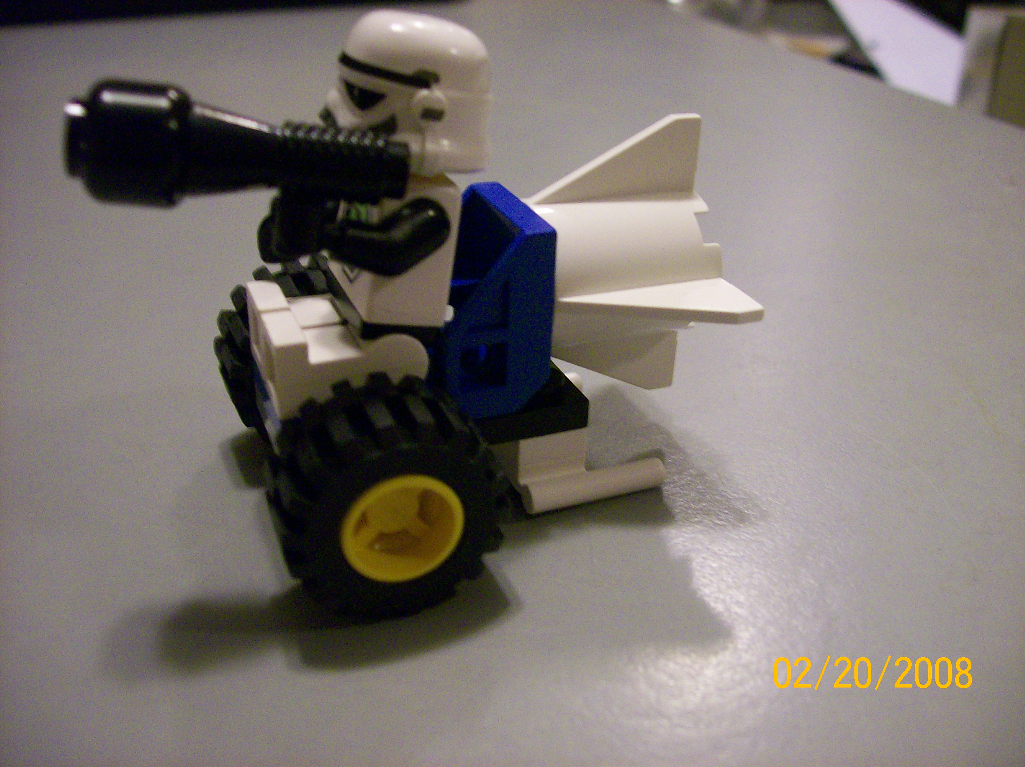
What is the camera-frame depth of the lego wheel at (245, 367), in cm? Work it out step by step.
Opposite edges: (314, 262), (248, 426)
Real size parallel to the image plane ≈ 2.1 cm
Apparent size = √((314 - 248)² + (426 - 262)²) = 177 px
Focal length ≈ 1060 px
Distance = focal length · real size / apparent size = 1060 · 2.1 / 177 = 12.6 cm
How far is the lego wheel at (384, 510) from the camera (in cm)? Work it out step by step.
Opposite edges: (382, 373), (382, 617)
Real size parallel to the image plane ≈ 2.3 cm
Apparent size = 617 - 373 = 244 px
Distance = focal length · real size / apparent size = 1060 · 2.3 / 244 = 10.0 cm
